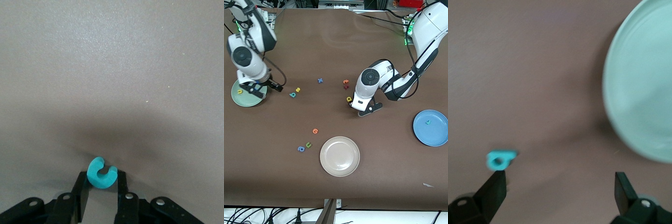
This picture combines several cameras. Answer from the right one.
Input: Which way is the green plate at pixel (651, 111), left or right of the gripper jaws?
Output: right
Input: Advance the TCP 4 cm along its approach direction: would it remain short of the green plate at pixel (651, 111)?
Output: Yes
